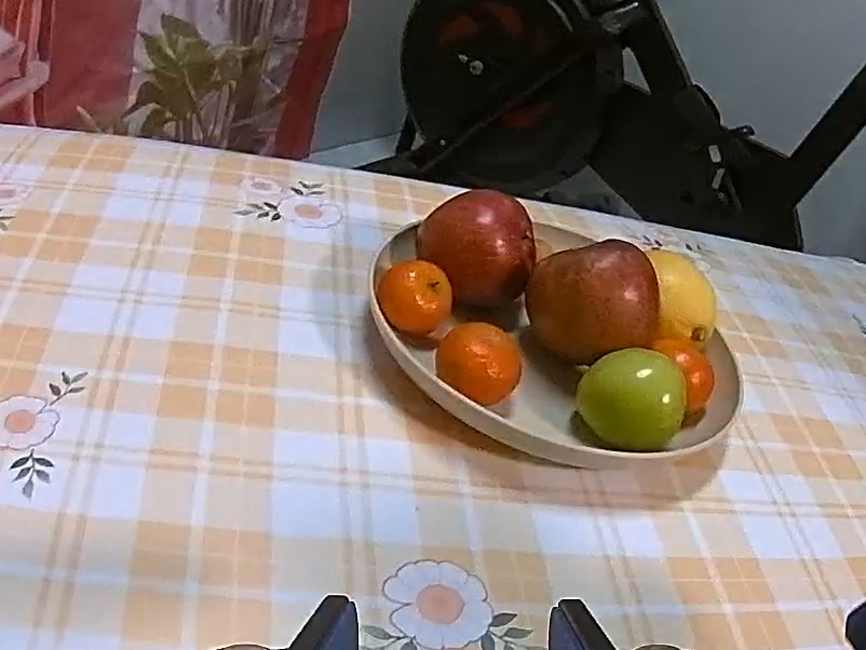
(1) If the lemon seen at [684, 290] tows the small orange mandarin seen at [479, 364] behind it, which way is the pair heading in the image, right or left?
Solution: right
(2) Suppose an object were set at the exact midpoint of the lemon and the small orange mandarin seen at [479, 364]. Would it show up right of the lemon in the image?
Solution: no
